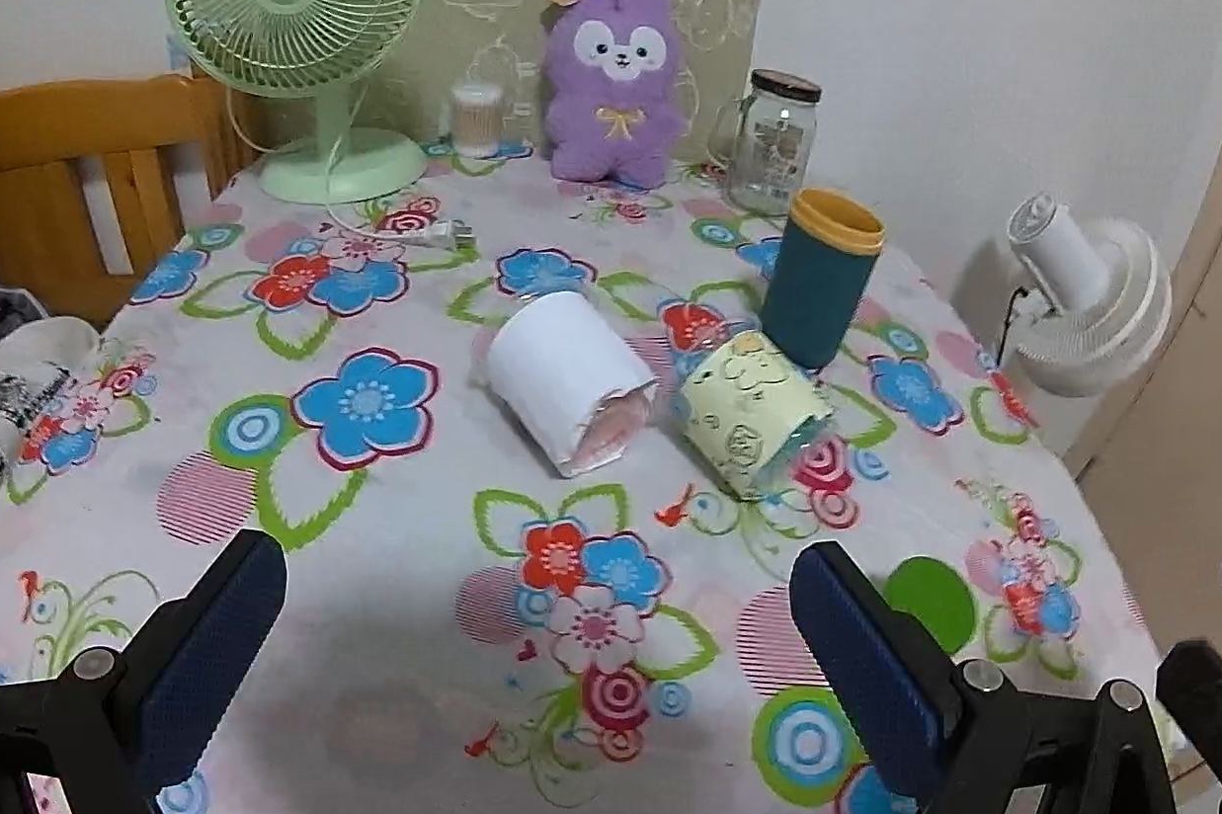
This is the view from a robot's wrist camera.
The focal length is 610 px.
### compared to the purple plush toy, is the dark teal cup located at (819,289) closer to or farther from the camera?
closer

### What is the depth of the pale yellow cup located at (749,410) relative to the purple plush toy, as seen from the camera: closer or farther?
closer

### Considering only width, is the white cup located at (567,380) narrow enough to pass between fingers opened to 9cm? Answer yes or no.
Yes.

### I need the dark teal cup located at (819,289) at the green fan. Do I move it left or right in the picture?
left

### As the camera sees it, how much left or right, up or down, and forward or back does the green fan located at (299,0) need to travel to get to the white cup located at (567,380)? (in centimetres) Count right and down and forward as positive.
[19.0, 27.9, -9.8]

